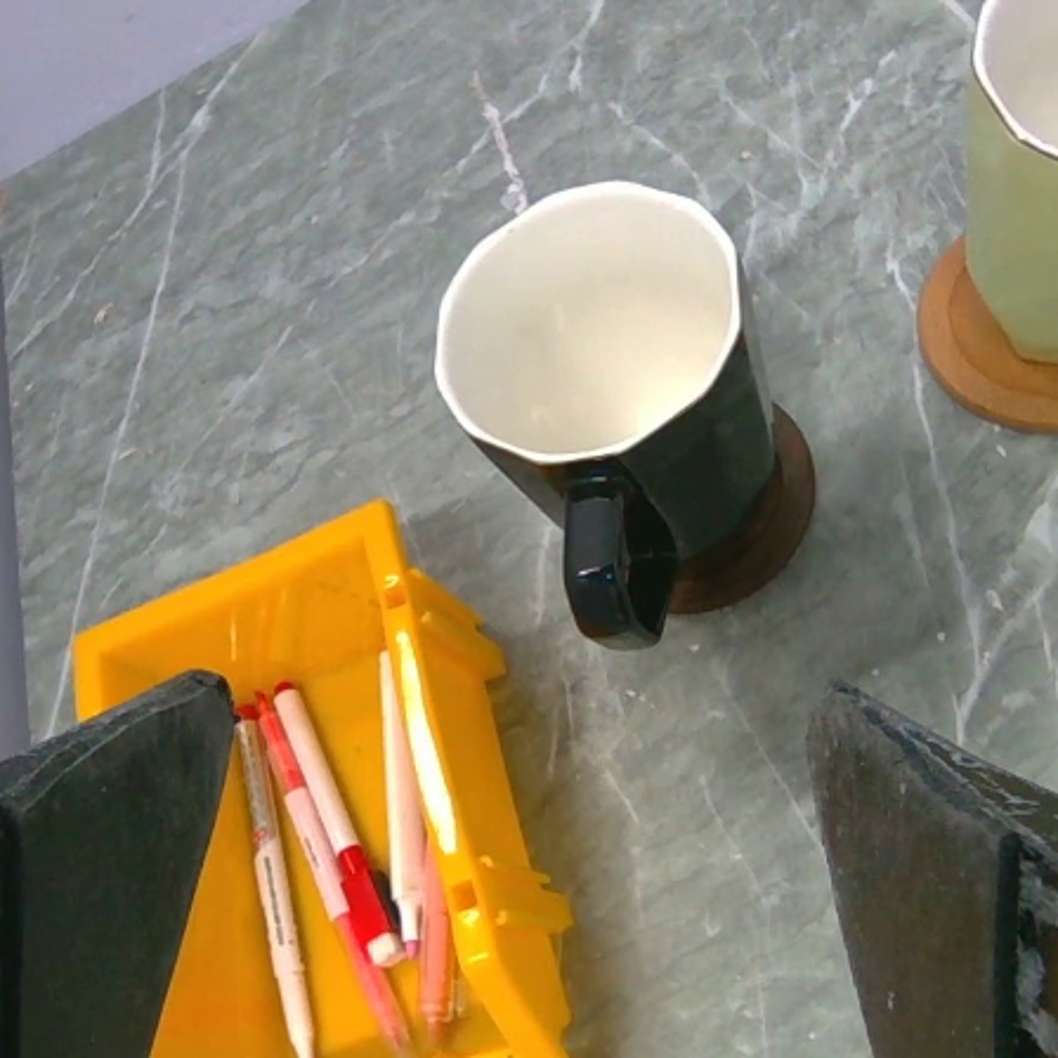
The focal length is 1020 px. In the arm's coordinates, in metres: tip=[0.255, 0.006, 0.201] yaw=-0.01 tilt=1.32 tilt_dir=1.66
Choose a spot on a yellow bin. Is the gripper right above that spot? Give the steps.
Yellow bin: at (289, 619)
Where the gripper would land: (741, 868)
Gap right in the image ≈ -0.139 m
Gap up in the image ≈ 0.079 m
Image right, in the arm's axes = (cos(yaw), sin(yaw)) = (cos(-0.01), sin(-0.01)) = (1.000, -0.010)
Image up, in the arm's axes = (-sin(yaw), cos(yaw)) = (0.010, 1.000)
Move = gap right * image right + gap up * image up = -0.139 * (1.000, -0.010) + 0.079 * (0.010, 1.000) = (-0.138, 0.080) m
Goal = tip + move = (0.255, 0.006) + (-0.138, 0.080) = (0.117, 0.086) m
Distance to move = sqrt((-0.138)^2 + 0.080^2) = 0.160 m
Lined up (within 0.02 m)? 0.160 >= 0.02, so no
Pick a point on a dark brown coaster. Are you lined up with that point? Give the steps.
Dark brown coaster: at (735, 567)
Where the gripper would land: (741, 868)
Gap right in the image ≈ 0.006 m
Gap up in the image ≈ 0.097 m
Image right, in the arm's axes = (cos(yaw), sin(yaw)) = (cos(-0.01), sin(-0.01)) = (1.000, -0.010)
Image up, in the arm's axes = (-sin(yaw), cos(yaw)) = (0.010, 1.000)
Move = gap right * image right + gap up * image up = 0.006 * (1.000, -0.010) + 0.097 * (0.010, 1.000) = (0.007, 0.097) m
Goal = tip + move = (0.255, 0.006) + (0.007, 0.097) = (0.262, 0.103) m
Distance to move = sqrt(0.007^2 + 0.097^2) = 0.097 m
Lined up (within 0.02 m)? 0.097 >= 0.02, so no
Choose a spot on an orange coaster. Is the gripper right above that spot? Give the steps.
Orange coaster: at (1033, 395)
Where the gripper would land: (741, 868)
Gap right in the image ≈ 0.107 m
Gap up in the image ≈ 0.144 m
Image right, in the arm's axes = (cos(yaw), sin(yaw)) = (cos(-0.01), sin(-0.01)) = (1.000, -0.010)
Image up, in the arm's axes = (-sin(yaw), cos(yaw)) = (0.010, 1.000)
Move = gap right * image right + gap up * image up = 0.107 * (1.000, -0.010) + 0.144 * (0.010, 1.000) = (0.108, 0.143) m
Goal = tip + move = (0.255, 0.006) + (0.108, 0.143) = (0.363, 0.149) m
Distance to move = sqrt(0.108^2 + 0.143^2) = 0.179 m
Lined up (within 0.02 m)? 0.179 >= 0.02, so no
